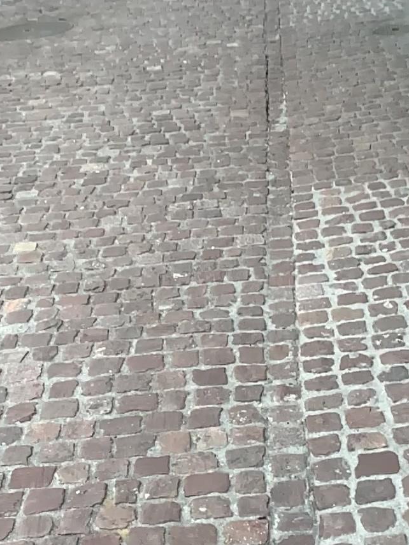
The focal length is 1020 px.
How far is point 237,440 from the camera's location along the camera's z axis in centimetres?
267

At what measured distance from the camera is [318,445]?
2599mm

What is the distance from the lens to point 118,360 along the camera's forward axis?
124 inches

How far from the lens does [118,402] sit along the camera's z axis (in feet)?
9.53

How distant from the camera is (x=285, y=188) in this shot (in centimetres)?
435

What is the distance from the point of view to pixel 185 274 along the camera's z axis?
12.1 feet

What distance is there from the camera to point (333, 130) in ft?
16.2

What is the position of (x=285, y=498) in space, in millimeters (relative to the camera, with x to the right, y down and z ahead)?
(194, 544, 2424)

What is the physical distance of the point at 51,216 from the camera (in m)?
4.34

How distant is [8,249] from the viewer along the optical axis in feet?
13.3
